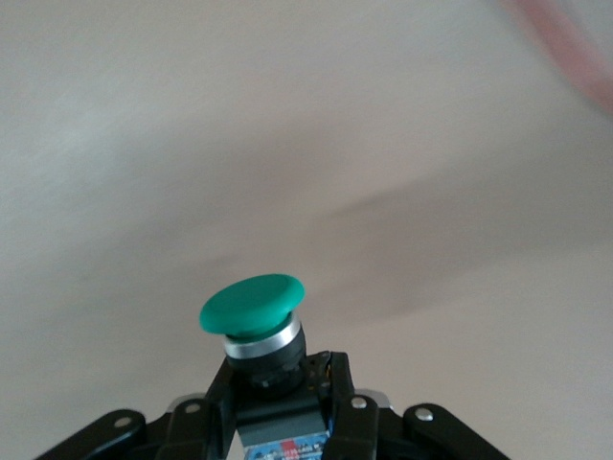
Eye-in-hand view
depth reading for the surface at 149,361 (centimeters) = 24.7
foreground pick, the surface at 569,31 vs the surface at 382,287 = surface at 569,31
distance camera to the surface at 270,46 (centimeters) = 17.0
the surface at 213,436 depth (from camera) (centimeters) = 10.5
